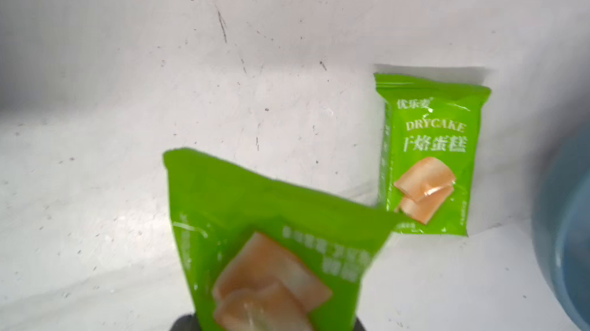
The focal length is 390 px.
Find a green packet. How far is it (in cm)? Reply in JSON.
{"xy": [434, 112], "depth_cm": 18.6}
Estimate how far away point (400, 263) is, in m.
0.221
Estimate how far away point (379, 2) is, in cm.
18.8
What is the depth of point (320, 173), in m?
0.210
